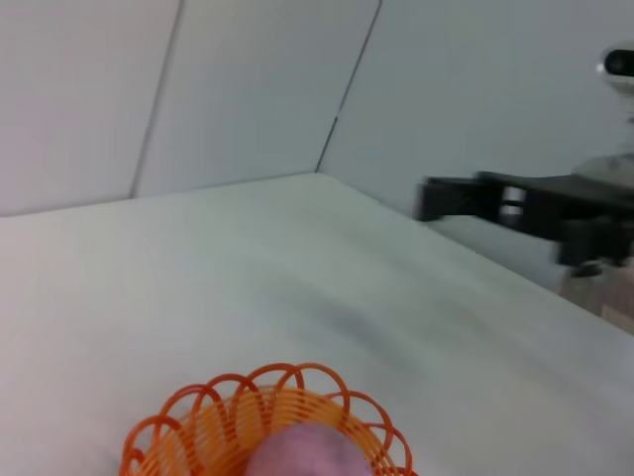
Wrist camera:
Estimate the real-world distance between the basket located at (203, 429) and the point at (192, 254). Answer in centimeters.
26.0 centimeters
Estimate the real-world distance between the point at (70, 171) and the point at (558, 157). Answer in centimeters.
59.3 centimeters
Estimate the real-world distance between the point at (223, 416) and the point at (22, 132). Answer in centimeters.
29.2 centimeters
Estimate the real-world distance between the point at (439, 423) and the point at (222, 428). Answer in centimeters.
19.7 centimeters
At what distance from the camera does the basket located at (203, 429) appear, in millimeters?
316 millimeters
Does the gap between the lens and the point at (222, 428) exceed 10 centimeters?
Yes
